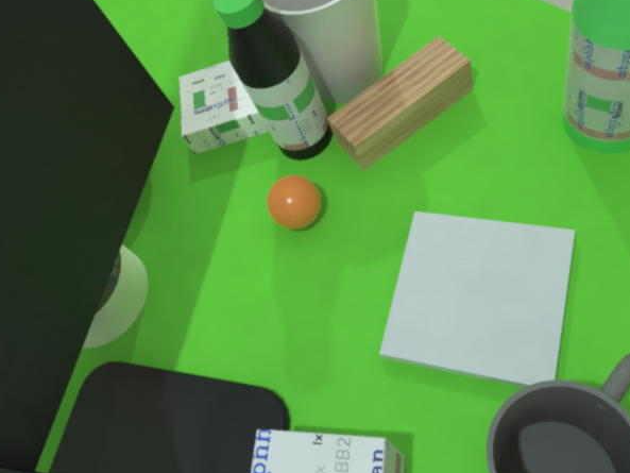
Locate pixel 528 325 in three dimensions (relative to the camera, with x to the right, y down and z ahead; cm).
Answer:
(13.6, 5.7, 39.7)

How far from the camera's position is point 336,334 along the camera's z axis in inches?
17.39

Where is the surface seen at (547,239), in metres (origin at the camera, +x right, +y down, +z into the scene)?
(0.156, 0.002, 0.419)

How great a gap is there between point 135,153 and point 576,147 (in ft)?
1.012

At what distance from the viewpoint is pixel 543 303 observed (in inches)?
15.79

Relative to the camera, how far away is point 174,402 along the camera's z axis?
44.2cm

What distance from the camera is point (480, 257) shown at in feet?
1.401

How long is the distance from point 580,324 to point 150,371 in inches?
11.79

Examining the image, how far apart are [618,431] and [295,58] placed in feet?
0.996

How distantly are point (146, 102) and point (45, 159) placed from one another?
8.8cm

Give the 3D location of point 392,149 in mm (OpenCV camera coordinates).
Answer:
(62, -69, 499)

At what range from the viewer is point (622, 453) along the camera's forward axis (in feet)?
1.053

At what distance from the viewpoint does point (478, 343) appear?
401 millimetres

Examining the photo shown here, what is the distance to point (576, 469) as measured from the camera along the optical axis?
0.358 meters

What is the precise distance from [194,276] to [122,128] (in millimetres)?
169

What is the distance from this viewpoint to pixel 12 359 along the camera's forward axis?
29.5 cm

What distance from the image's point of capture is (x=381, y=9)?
1.879 ft

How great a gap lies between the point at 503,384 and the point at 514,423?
49 millimetres
